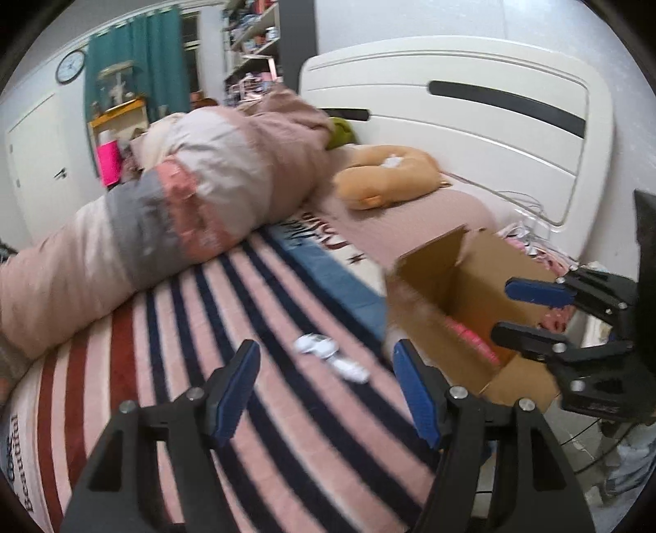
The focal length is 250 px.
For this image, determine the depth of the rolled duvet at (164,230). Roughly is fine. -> roughly 459 millimetres
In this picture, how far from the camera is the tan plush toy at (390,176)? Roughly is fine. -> roughly 533 millimetres
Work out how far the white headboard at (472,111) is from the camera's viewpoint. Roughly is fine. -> roughly 535 millimetres
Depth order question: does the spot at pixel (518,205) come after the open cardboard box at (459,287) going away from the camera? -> yes
